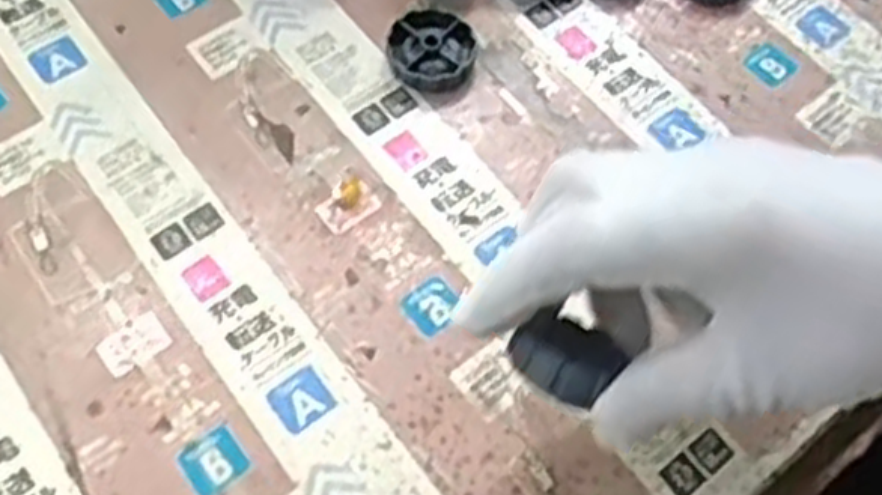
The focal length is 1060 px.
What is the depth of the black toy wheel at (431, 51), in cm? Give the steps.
Opposite edges: (385, 51), (476, 51)
True size ~ 4.0 cm
Apparent size = 476 - 385 = 91 px
Depth = focal length * true size / apparent size = 1060 * 4.0 / 91 = 46.6 cm
